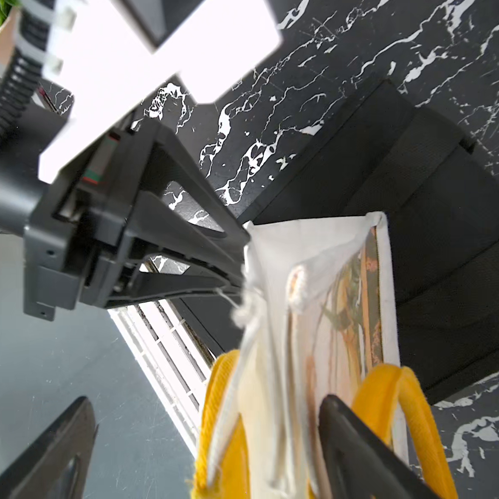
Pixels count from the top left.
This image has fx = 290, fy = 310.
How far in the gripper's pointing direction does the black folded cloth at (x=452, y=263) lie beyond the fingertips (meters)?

0.166 m.

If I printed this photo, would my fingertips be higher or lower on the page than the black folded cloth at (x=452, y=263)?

Lower.

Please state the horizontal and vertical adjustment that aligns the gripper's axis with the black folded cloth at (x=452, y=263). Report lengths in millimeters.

Right 222 mm, then down 41 mm.

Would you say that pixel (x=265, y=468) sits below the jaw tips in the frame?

Yes.

